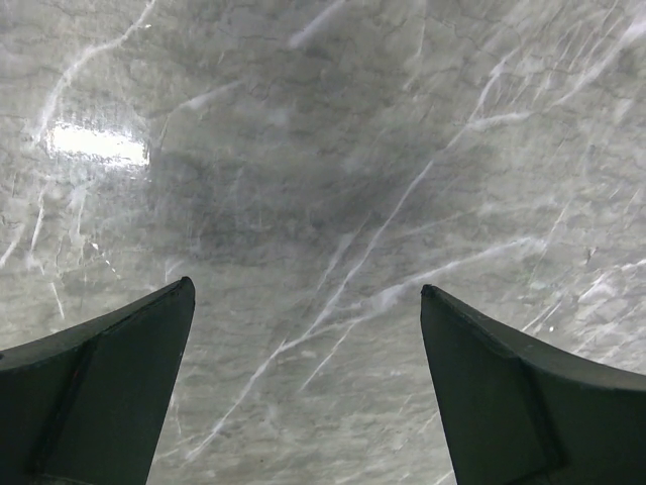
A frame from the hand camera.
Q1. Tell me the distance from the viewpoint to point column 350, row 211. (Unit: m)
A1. 0.182

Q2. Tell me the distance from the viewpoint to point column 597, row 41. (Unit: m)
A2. 0.164

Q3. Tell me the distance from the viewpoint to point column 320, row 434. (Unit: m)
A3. 0.260

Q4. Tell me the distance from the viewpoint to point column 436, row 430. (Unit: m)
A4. 0.283

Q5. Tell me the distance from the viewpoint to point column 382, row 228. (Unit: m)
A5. 0.190

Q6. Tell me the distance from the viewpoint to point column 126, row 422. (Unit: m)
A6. 0.100

